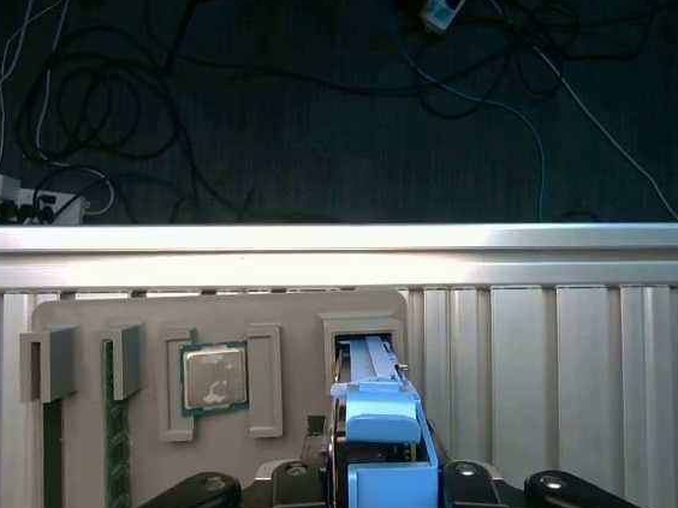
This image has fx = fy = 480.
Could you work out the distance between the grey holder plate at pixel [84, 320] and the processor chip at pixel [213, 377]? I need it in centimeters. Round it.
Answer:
8 centimeters.
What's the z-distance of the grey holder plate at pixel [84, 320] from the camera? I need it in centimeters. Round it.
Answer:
26 centimeters.
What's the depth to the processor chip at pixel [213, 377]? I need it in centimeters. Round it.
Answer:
26 centimeters.
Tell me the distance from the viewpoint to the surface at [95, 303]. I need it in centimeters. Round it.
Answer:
27 centimeters.
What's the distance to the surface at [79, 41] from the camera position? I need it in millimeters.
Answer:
1101 millimeters.
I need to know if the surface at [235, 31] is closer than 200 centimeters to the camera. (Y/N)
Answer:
Y.
